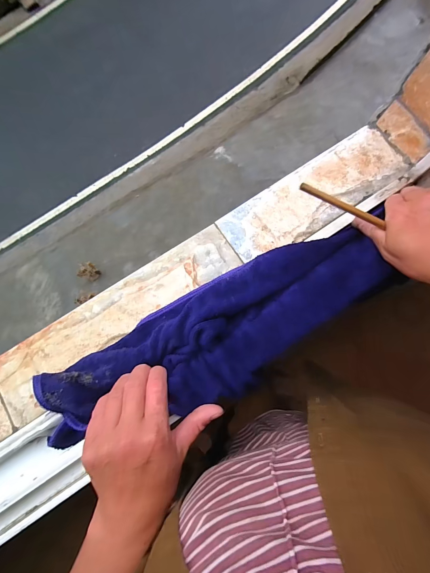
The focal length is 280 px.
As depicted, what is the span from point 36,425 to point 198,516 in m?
0.17

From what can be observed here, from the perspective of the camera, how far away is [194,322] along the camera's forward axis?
26.7 centimetres

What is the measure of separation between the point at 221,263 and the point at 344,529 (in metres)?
0.24

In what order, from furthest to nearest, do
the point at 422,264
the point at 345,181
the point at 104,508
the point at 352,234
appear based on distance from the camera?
1. the point at 345,181
2. the point at 352,234
3. the point at 422,264
4. the point at 104,508

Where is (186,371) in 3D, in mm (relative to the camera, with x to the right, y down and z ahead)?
(-27, 80, 261)

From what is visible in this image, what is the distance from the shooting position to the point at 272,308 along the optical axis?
28.2cm

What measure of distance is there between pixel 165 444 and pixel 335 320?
48.72 inches

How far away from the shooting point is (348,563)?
0.15 metres

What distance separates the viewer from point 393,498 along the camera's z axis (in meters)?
0.15

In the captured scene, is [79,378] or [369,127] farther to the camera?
[369,127]

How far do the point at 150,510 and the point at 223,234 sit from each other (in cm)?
26.9

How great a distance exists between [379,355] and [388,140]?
1156 millimetres

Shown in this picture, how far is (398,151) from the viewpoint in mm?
340

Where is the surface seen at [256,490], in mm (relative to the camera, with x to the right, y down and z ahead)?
(29, 142, 192)

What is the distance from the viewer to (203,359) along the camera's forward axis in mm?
265

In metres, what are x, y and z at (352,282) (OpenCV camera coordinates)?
(0.141, -0.004, 0.282)

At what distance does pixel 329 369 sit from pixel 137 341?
1.23m

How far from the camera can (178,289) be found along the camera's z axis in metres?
0.31

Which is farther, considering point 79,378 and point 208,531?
point 79,378

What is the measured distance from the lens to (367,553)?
0.470 feet

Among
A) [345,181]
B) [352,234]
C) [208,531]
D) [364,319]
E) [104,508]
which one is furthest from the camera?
[364,319]

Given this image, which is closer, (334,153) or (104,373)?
(104,373)

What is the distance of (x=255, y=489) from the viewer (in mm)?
192
